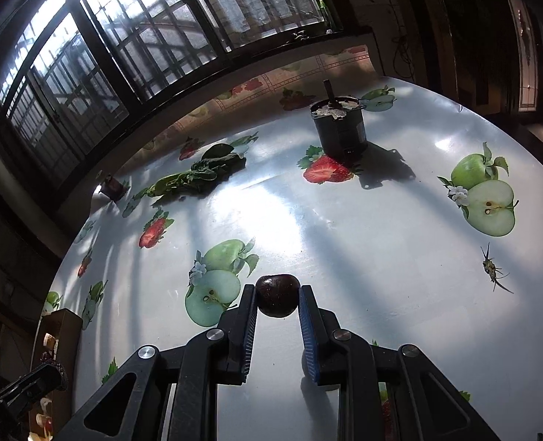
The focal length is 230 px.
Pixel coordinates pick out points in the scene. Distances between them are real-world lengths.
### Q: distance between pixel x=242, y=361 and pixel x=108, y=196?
Around 68.5 centimeters.

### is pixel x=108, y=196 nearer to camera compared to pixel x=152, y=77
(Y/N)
Y

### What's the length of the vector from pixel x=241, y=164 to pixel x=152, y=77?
~120.2 centimeters

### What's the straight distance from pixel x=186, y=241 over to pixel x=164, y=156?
They're about 39.3 centimeters apart.

